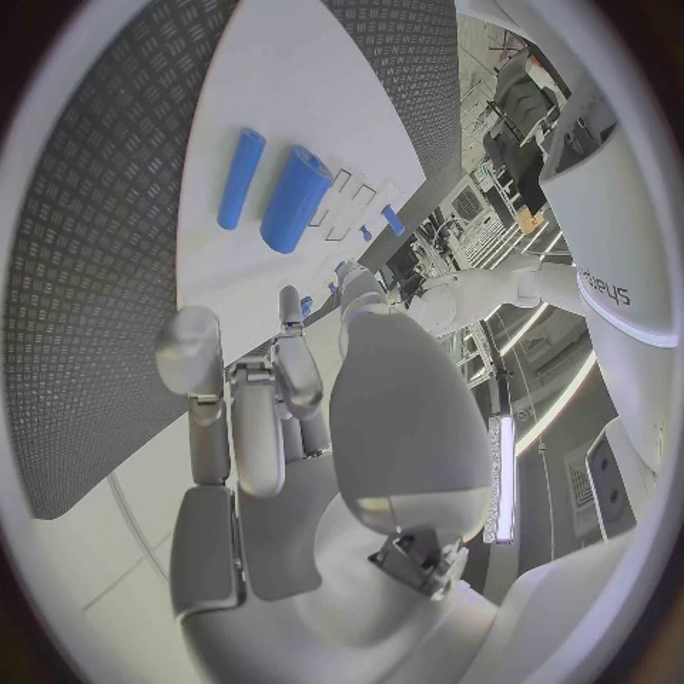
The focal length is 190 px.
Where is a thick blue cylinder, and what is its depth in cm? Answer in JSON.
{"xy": [305, 178], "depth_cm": 10.2}
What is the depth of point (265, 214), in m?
0.12
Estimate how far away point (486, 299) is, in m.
0.37
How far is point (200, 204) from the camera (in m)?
0.09
